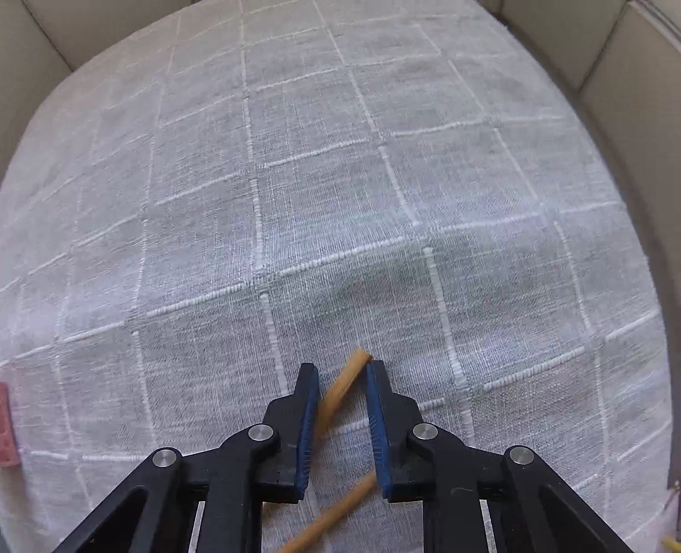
> What's the straight distance from the surface at (484,311) over to the surface at (239,123)?
A. 4.8 centimeters
B. 2.6 centimeters
C. 16.6 centimeters
D. 8.9 centimeters
C
> What's the straight distance from the surface at (515,381) over to the surface at (568,92)?
A. 37.0 centimeters
B. 74.3 centimeters
B
> What's the straight distance from the surface at (364,158) over to the surface at (403,540)?
A. 10.2 centimeters
B. 17.8 centimeters
C. 54.1 centimeters
D. 31.0 centimeters
B
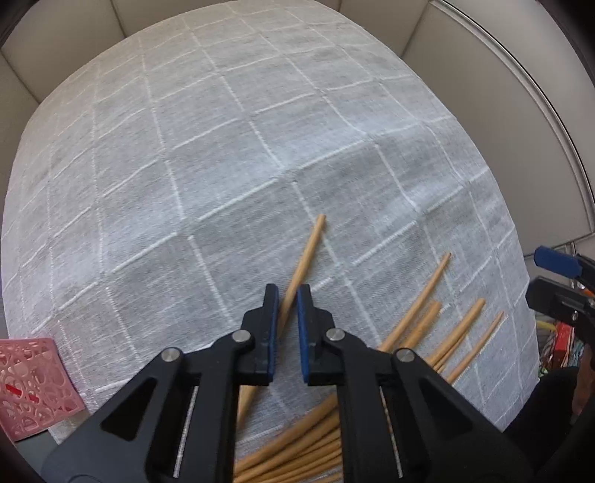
> What's the straight distance from the surface at (297,273) over to the surface at (214,167)?
A. 6.2 centimeters
B. 9.3 centimeters
B
> What's the straight distance from the surface at (138,263) over to the surface at (103,301)?
A. 3.1 centimeters
B. 4.5 centimeters
B
> What's the straight distance from the surface at (372,287) over to the surface at (248,415)?
A. 11.5 centimeters
B. 7.1 centimeters
A
